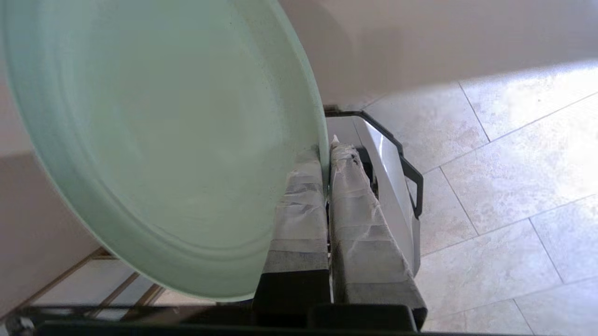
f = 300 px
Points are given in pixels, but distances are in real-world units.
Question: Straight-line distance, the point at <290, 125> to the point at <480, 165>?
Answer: 1106 millimetres

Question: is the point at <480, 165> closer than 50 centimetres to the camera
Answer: no

